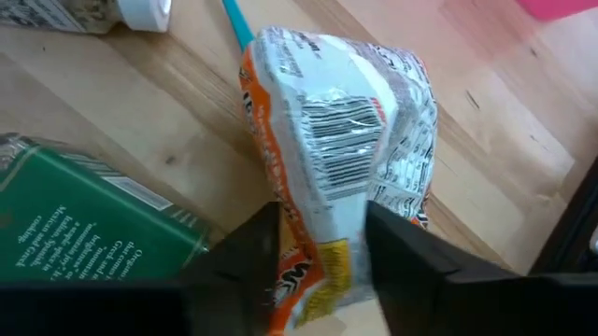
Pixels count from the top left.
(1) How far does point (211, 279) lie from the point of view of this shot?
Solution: Somewhere near 5.7 centimeters.
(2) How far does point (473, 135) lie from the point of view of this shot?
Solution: Somewhere near 18.6 centimeters.
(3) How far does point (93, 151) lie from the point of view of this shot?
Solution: Somewhere near 13.8 centimeters.
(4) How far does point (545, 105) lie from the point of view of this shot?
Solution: Somewhere near 20.0 centimeters.
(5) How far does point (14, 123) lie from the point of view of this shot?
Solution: Somewhere near 13.2 centimeters.
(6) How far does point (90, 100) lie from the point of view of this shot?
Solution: Somewhere near 13.8 centimeters.
